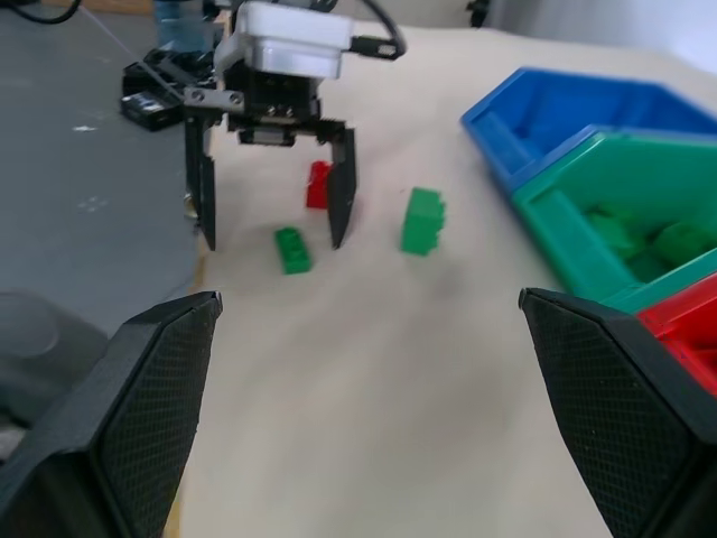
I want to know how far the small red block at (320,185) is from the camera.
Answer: ~11.7 inches
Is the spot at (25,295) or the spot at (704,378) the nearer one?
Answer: the spot at (704,378)
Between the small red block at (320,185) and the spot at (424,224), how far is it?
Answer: ~3.0 inches
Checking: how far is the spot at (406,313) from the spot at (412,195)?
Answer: ~3.1 inches
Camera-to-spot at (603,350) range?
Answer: ~2.8 inches
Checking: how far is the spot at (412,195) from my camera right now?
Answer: ~11.1 inches
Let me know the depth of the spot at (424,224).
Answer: ~10.7 inches
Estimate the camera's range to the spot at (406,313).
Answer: ~9.8 inches
